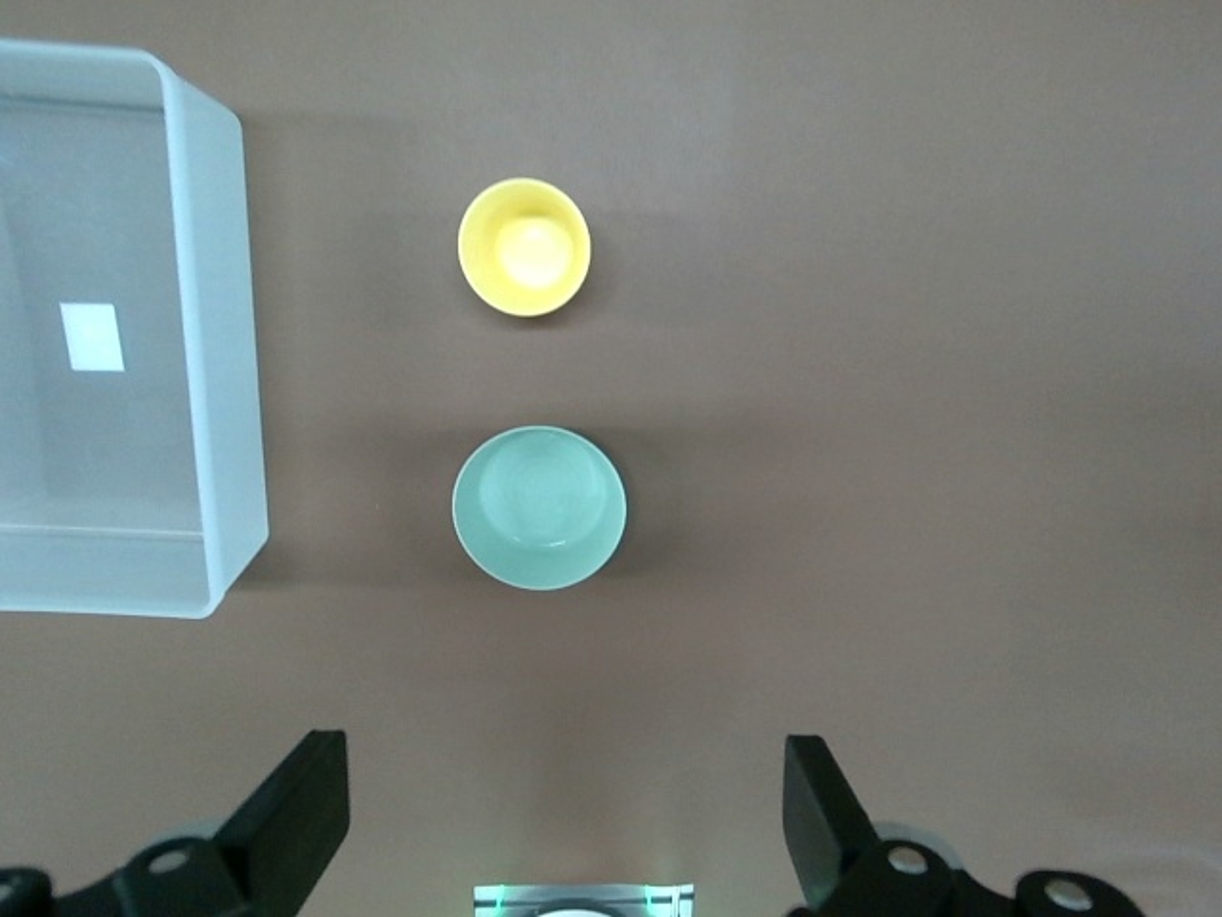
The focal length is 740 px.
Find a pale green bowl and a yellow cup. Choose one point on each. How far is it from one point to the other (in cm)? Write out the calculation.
Pale green bowl: pixel (541, 501), depth ≈ 55.8 cm
Yellow cup: pixel (524, 237), depth ≈ 49.5 cm
Offset across the image ≈ 17.9 cm
Depth offset = 55.8 - 49.5 = 6.3 cm
Total distance = √(offset across the image² + depth offset²) = √(17.9² + 6.3²) = 19.0 cm
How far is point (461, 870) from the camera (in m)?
0.648
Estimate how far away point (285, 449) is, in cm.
53.9
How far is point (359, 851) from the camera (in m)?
0.639
